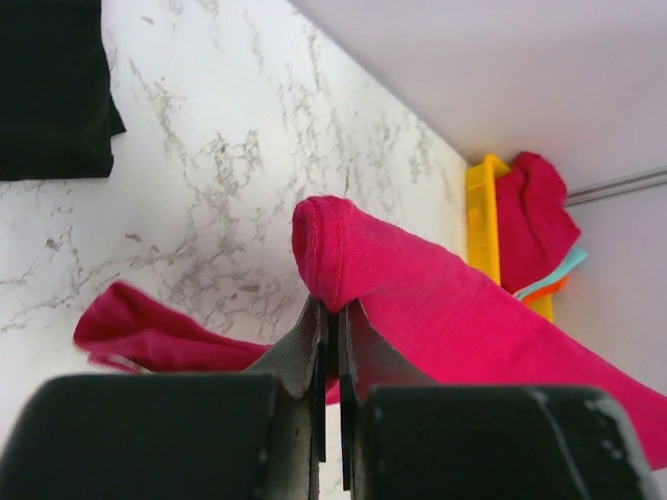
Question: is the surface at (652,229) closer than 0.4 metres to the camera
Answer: Nope

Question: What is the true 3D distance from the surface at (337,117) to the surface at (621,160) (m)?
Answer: They're about 0.589 metres apart.

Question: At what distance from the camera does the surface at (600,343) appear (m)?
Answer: 0.793 metres, roughly.

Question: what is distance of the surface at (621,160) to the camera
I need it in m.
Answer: That's 0.787 metres.

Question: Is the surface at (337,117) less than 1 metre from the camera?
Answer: Yep

